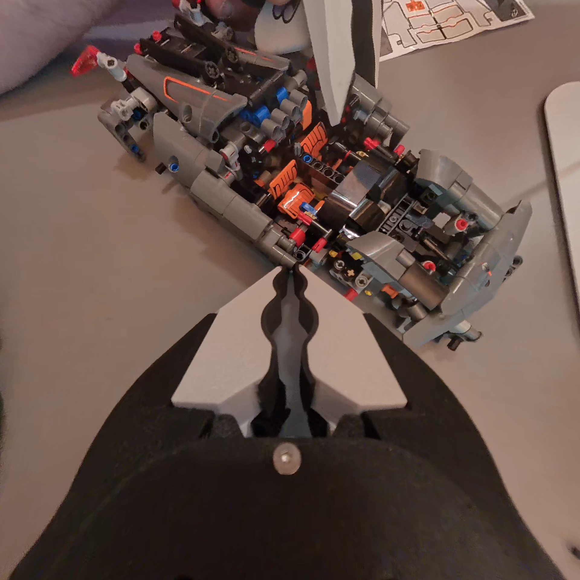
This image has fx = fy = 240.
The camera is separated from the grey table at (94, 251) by 7in.
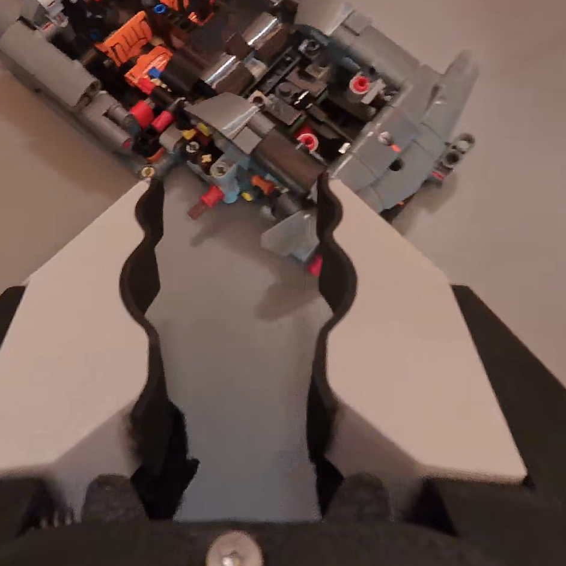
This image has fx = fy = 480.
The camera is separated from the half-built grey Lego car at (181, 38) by 7in.
